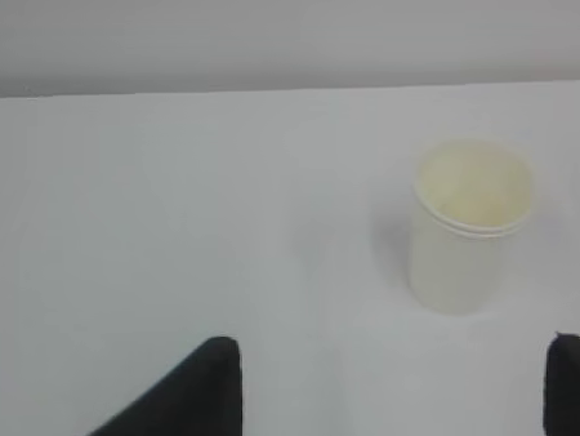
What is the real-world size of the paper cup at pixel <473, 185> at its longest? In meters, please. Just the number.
0.098
